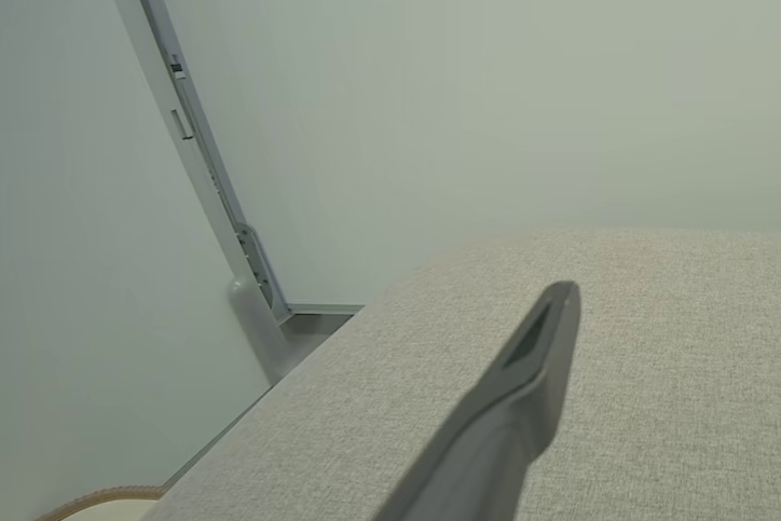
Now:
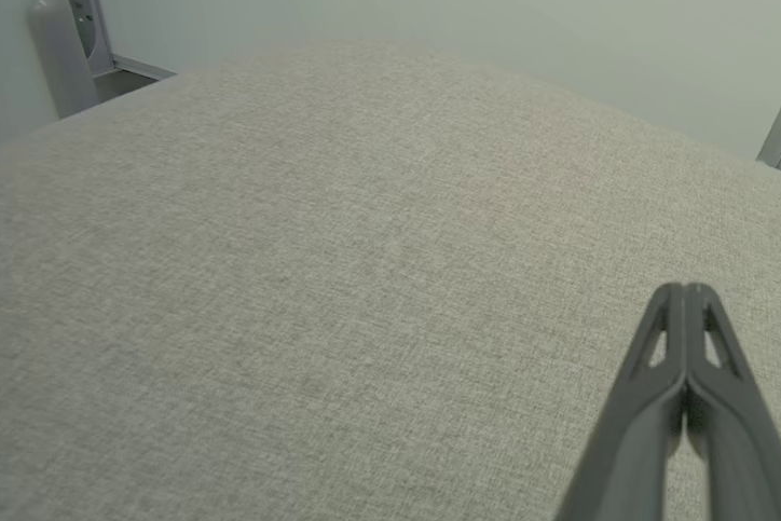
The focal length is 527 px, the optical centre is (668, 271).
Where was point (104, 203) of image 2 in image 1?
[342, 433]
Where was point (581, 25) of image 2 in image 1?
[639, 162]
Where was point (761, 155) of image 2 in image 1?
out of view
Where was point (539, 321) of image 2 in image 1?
[680, 441]
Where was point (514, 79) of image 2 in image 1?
[600, 234]
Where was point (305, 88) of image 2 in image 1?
[451, 298]
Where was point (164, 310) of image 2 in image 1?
hidden
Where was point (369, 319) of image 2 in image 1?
[550, 474]
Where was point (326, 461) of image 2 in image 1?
out of view
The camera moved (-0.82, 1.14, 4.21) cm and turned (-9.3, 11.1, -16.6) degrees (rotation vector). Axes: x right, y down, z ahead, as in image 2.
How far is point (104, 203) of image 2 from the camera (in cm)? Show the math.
Match in image 1: (342, 433)
Lens distortion: too large to triangulate
Depth ≈ 20.6 cm
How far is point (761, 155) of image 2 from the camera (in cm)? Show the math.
Match in image 1: out of view, so can't triangulate
Depth ≈ 77.9 cm
